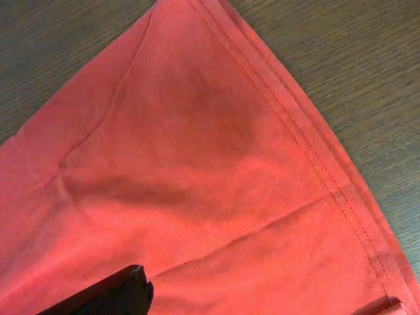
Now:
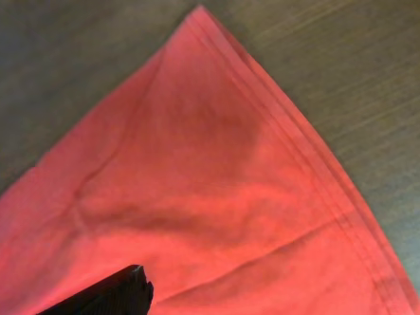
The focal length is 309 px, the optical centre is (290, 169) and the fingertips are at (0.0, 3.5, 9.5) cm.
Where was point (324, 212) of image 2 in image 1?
[319, 185]
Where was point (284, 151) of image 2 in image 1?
[279, 122]
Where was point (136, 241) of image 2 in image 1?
[125, 214]
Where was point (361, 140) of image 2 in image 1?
[355, 112]
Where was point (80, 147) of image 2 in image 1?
[63, 115]
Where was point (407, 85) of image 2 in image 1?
[403, 54]
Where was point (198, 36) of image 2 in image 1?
out of view
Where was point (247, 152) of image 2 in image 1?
[240, 122]
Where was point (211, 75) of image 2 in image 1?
[203, 41]
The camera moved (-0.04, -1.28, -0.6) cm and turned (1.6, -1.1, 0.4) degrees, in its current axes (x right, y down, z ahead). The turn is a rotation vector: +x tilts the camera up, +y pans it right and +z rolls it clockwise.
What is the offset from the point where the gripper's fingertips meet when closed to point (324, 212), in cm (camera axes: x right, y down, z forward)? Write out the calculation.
Match in image 1: (319, 185)
Lens distortion: small
With the camera's turn undone = (319, 185) rotated by (-1.6, 1.1, -0.4) degrees = (325, 193)
Parallax in y = 193 - 212 = -19 px
Pixels from centre = 193 - 169 = 24 px
Depth = (focal length · move down - pixels from centre · move ahead) / parallax = (309 · (-1.28) - 24 · (-0.6)) / (-19) = (-395.52 - (-14.4)) / (-19) = -381.12 / (-19) = 20.1 cm
Right of the camera = (x - centre x) · depth / focal length = (324 - 290) · 20.1 / 309 = 2.2 cm
Down from the camera = (y - centre y) · depth / focal length = (212 - 169) · 20.1 / 309 = 2.8 cm
From the fingertips = (right, down, depth) - fingertips = (2.2, 2.8, 20.1) - (0.0, 3.5, 9.5) = (2.2, -0.7, 10.6) cm
Would the fingertips close on that exact spot? no
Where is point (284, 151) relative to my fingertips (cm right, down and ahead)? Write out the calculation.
Match in image 1: (279, 122)
Lens distortion: small
With the camera's turn undone = (279, 122) rotated by (-1.6, 1.1, -0.4) degrees = (285, 131)
Parallax in y = 131 - 151 = -20 px
Pixels from centre = 131 - 169 = -38 px
Depth = (focal length · move down - pixels from centre · move ahead) / parallax = (309 · (-1.28) - (-38) · (-0.6)) / (-20) = (-395.52 - 22.8) / (-20) = -418.32 / (-20) = 20.9 cm
Right of the camera = (x - centre x) · depth / focal length = (284 - 290) · 20.9 / 309 = -0.4 cm
Down from the camera = (y - centre y) · depth / focal length = (151 - 169) · 20.9 / 309 = -1.2 cm
From the fingertips = (right, down, depth) - fingertips = (-0.4, -1.2, 20.9) - (0.0, 3.5, 9.5) = (-0.4, -4.7, 11.4) cm
Would the fingertips close on that exact spot? no
